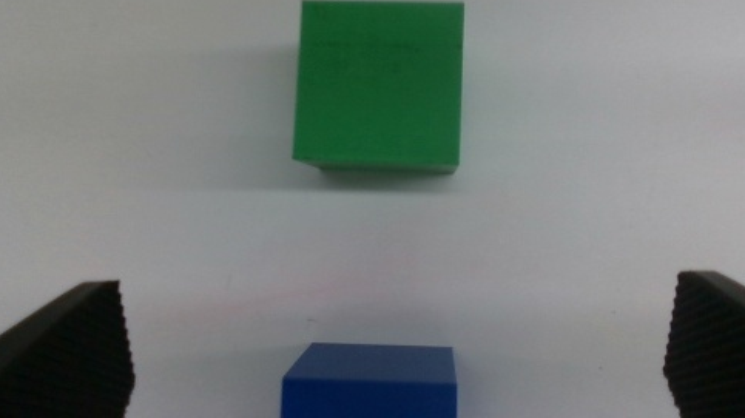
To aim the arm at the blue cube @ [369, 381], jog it 0.7 cm to the left and 5.8 cm down.
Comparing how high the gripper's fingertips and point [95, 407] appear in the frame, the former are higher.
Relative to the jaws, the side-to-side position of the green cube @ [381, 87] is 0.4 cm to the left.
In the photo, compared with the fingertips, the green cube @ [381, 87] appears higher.
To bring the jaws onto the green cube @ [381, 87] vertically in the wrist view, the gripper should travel 1.8 cm up.
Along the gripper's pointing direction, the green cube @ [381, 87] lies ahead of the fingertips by 9.3 cm.
